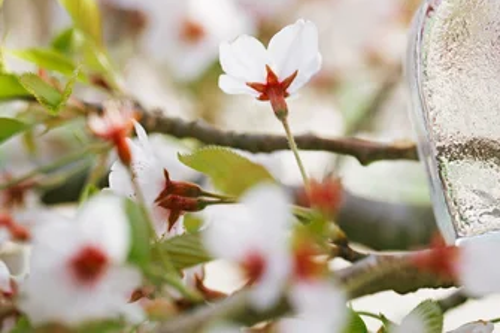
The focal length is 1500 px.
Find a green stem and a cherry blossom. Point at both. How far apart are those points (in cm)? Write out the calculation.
Green stem: at (296, 151), depth ≈ 38.8 cm
Cherry blossom: at (81, 268), depth ≈ 34.4 cm
Difference in the image plane ≈ 5.1 cm
Depth difference = 38.8 - 34.4 = 4.4 cm
Total distance = √(difference in the image plane² + depth difference²) = √(5.1² + 4.4²) = 6.7 cm
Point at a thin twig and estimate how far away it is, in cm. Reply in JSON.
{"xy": [278, 141], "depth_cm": 42.4}
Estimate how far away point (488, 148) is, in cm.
41.1
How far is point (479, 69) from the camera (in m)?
0.41
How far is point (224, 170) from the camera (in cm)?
37.7
